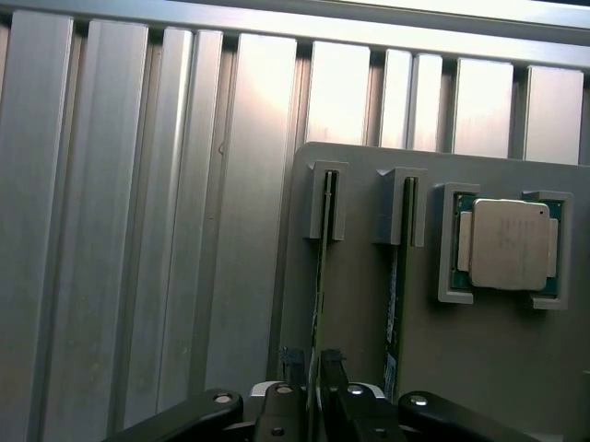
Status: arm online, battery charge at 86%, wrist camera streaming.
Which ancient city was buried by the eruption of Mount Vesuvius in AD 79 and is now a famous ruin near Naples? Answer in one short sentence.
The city was Pompeii.
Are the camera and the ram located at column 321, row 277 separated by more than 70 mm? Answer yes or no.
Yes.
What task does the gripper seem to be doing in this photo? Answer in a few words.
Handling a computer memory stick
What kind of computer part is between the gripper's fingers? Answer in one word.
RAM
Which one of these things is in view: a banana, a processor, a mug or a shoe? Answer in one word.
Processor
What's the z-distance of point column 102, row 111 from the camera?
189 mm.
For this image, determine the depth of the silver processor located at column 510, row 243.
172 mm.
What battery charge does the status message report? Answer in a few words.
86%
